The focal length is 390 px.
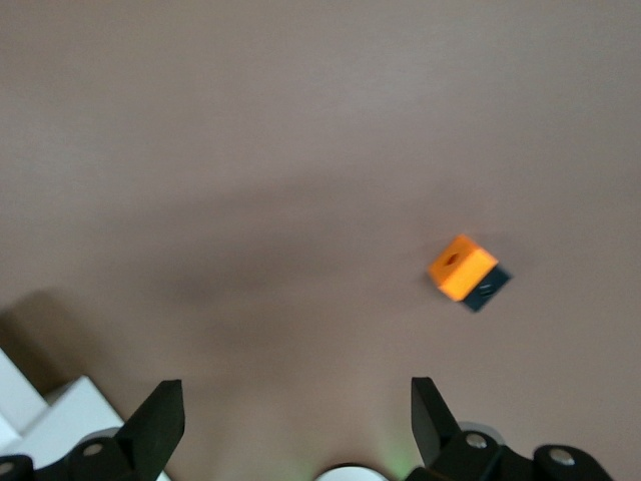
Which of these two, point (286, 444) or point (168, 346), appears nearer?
point (168, 346)

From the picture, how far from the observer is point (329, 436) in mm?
681

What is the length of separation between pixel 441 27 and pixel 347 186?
0.24 metres

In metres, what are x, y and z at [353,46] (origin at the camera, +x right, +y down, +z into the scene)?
(0.039, -0.255, 0.503)

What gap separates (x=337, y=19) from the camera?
495mm

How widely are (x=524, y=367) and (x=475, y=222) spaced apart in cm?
26.7

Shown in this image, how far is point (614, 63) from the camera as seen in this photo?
502mm

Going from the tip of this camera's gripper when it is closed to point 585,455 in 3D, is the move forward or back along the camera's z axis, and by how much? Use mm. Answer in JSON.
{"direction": "back", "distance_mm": 68}

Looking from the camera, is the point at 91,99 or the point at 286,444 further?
the point at 286,444

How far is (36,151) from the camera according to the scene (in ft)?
1.80

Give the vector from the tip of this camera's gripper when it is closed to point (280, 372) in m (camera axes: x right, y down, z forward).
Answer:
(-0.059, 0.157, 0.482)

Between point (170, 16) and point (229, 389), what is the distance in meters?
0.57

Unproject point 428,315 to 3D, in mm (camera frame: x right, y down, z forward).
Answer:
(166, 115, 610)

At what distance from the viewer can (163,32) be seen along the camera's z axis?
0.50 metres

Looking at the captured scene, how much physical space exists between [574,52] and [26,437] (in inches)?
34.78

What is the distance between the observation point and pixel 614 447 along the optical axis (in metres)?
0.68

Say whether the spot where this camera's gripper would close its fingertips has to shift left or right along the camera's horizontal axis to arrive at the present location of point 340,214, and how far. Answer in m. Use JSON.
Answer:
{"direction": "right", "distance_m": 0.036}

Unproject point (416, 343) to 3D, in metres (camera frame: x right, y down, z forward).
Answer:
(0.151, 0.163, 0.625)

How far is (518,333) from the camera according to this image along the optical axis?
2.020ft

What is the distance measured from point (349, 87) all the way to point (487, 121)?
0.637 feet

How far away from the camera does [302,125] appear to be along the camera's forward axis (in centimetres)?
53.3

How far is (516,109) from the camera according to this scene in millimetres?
521

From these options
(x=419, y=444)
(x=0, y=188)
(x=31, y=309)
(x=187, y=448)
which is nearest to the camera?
(x=419, y=444)

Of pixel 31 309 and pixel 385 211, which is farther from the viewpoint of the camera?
pixel 31 309

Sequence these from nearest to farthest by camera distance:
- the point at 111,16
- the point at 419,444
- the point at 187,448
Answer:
the point at 419,444
the point at 111,16
the point at 187,448

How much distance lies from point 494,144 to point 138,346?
24.83 inches

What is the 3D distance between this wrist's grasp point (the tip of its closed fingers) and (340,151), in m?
0.42
